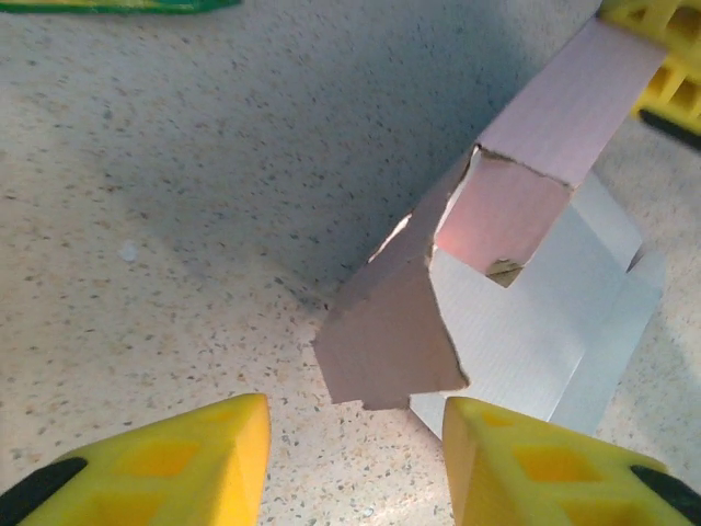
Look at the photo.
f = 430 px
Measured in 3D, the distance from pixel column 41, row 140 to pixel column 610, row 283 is 37.7 cm.
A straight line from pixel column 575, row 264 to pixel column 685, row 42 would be 20.9 cm long.
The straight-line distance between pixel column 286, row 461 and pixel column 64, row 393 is 10.3 cm.
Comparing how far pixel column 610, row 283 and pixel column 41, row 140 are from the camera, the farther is pixel column 610, row 283.
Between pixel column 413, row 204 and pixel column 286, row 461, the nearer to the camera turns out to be pixel column 286, row 461.
